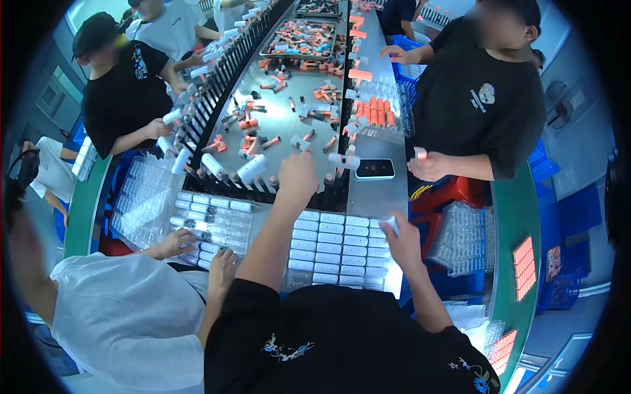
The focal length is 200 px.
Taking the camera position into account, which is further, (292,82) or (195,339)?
(292,82)

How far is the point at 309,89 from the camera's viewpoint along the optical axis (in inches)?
33.71

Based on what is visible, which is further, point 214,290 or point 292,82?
point 292,82

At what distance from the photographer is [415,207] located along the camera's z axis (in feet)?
4.979

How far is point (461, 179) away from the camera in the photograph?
1.061 meters

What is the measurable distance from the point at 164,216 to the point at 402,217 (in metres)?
0.794

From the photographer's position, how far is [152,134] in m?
0.588

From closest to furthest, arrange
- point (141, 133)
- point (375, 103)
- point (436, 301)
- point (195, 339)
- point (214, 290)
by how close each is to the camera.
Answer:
point (195, 339) < point (436, 301) < point (214, 290) < point (141, 133) < point (375, 103)

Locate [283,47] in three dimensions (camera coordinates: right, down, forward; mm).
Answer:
(-174, -882, 918)

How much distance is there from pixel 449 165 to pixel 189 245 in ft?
2.952

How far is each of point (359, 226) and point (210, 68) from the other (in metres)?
0.896

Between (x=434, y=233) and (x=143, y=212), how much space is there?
1.439m

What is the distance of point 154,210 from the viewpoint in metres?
0.582

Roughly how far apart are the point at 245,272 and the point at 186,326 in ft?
0.839

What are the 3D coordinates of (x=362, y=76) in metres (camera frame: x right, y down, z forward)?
(0.163, -0.409, 0.567)

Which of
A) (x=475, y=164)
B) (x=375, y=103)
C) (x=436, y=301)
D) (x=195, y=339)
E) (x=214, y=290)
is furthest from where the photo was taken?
(x=375, y=103)

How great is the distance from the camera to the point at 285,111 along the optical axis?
2.656 feet

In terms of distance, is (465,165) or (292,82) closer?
(465,165)

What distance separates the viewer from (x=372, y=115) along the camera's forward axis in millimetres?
779

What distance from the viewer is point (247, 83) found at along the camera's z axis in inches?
39.70

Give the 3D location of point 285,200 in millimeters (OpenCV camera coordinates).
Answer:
(-49, 2, 348)

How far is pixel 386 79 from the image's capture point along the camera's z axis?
898 mm

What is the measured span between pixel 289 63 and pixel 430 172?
0.922 m
